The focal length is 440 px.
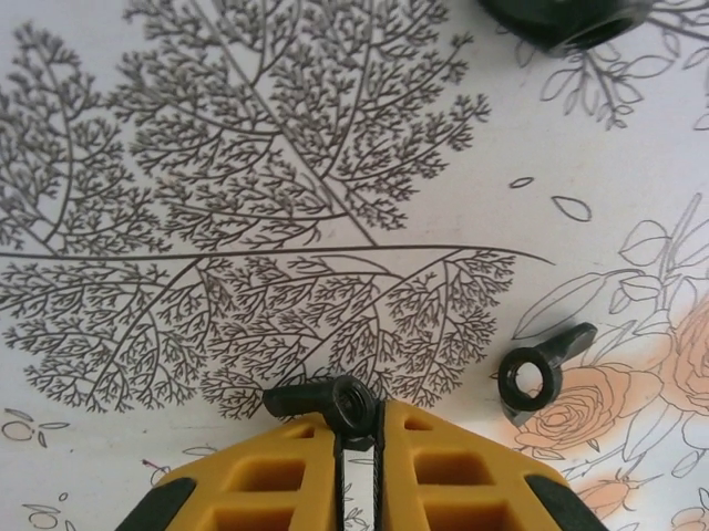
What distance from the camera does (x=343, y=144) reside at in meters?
0.067

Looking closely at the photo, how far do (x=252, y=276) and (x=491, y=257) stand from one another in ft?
0.140

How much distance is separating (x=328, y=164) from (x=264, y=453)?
0.048 meters

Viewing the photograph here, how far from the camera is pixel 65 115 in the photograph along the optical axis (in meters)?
0.061

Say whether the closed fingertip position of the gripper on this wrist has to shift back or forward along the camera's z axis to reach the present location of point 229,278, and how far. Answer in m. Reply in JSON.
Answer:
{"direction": "back", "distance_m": 0.018}

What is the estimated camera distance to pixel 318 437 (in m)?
0.076

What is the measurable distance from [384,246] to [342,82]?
2.7cm

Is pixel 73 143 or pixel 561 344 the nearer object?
pixel 73 143

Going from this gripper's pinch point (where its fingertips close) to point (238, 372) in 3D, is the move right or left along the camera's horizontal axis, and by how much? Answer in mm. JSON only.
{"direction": "left", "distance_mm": 23}

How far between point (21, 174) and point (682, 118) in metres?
0.103

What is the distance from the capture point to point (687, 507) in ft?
0.403

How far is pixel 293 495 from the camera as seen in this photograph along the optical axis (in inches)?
2.30

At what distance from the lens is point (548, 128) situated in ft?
0.225

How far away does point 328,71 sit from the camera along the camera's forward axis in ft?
0.202

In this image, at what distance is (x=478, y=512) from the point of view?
2.27 inches

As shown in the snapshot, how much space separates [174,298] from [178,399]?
24 millimetres

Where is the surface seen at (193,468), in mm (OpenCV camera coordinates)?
(-24, 31, 66)

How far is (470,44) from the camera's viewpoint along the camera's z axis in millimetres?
62

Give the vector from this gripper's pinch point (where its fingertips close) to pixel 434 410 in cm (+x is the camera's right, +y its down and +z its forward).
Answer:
(1.7, -0.3, 0.1)

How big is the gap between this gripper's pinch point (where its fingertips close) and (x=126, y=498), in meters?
0.056

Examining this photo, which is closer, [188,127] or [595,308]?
[188,127]

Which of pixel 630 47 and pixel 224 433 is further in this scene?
pixel 224 433

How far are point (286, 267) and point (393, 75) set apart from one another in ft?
0.115

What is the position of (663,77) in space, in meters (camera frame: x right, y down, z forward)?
(0.048, -0.029, 0.067)

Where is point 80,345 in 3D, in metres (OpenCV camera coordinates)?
(-0.049, 0.014, 0.078)
